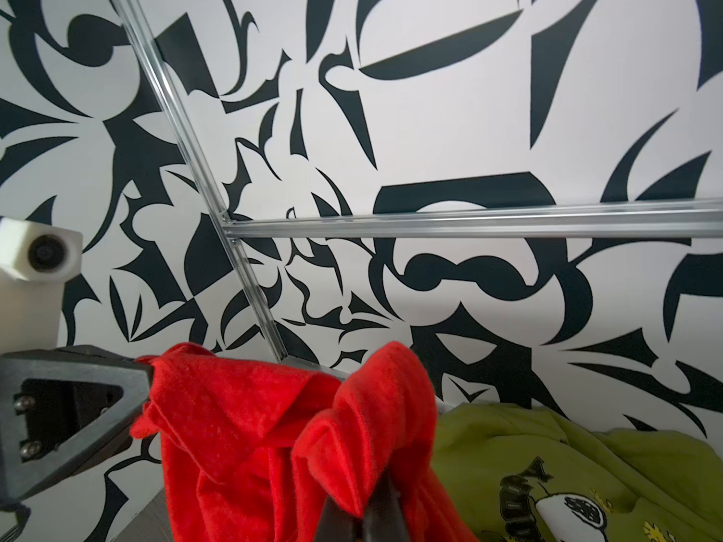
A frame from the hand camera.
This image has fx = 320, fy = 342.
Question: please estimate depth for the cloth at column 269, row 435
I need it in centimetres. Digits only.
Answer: 14

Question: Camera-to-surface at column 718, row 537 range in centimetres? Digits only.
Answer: 39

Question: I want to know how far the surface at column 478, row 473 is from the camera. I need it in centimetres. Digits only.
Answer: 47

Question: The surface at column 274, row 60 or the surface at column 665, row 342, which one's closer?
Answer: surface at column 665, row 342

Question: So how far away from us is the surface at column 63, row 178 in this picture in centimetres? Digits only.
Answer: 61

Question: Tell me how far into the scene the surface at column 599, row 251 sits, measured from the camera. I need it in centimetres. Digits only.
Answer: 42

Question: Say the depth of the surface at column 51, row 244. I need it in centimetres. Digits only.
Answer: 20

